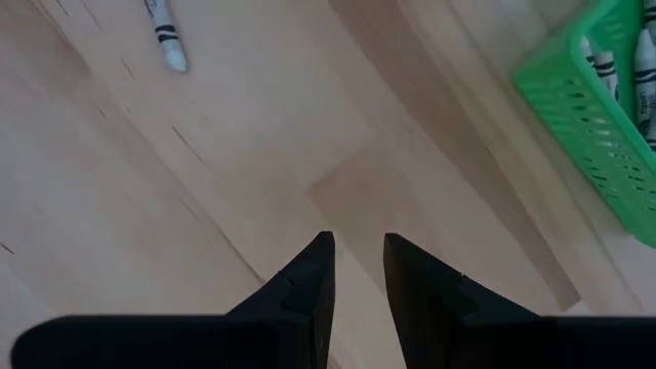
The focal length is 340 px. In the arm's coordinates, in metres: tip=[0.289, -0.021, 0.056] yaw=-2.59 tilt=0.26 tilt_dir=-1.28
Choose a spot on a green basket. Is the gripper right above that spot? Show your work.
Green basket: at (588, 121)
Going straight down, the gripper lands at: (341, 208)
Gap right in the picture ≈ 0.102 m
Gap up in the picture ≈ 0.043 m
Picture right, in the arm's axes = (cos(yaw), sin(yaw)) = (cos(-2.59), sin(-2.59)) = (-0.852, -0.524)
Picture up, in the arm's axes = (-sin(yaw), cos(yaw)) = (0.524, -0.852)
Move = gap right × picture right + gap up × picture up = 0.102 × (-0.852, -0.524) + 0.043 × (0.524, -0.852) = (-0.064, -0.090) m
New position = tip + move = (0.289, -0.021) + (-0.064, -0.090) = (0.225, -0.111) m
Distance to move = √((-0.064)² + (-0.090)²) = 0.110 m
Lined up (within 0.02 m)? 0.110 ≥ 0.02, so no
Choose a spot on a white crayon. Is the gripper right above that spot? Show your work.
White crayon: at (162, 29)
Going straight down, the gripper lands at: (341, 208)
Gap right in the picture ≈ -0.084 m
Gap up in the picture ≈ 0.085 m
Picture right, in the arm's axes = (cos(yaw), sin(yaw)) = (cos(-2.59), sin(-2.59)) = (-0.852, -0.524)
Picture up, in the arm's axes = (-sin(yaw), cos(yaw)) = (0.524, -0.852)
Move = gap right × picture right + gap up × picture up = -0.084 × (-0.852, -0.524) + 0.085 × (0.524, -0.852) = (0.116, -0.028) m
New position = tip + move = (0.289, -0.021) + (0.116, -0.028) = (0.405, -0.049) m
Distance to move = √(0.116² + (-0.028)²) = 0.119 m
Lined up (within 0.02 m)? 0.119 ≥ 0.02, so no
